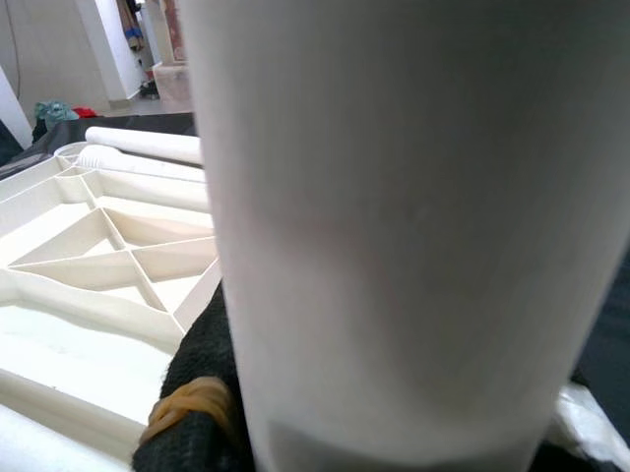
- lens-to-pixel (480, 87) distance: 51 mm
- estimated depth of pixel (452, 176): 54 mm
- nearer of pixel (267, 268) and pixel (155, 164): pixel (267, 268)
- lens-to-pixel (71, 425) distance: 219 mm
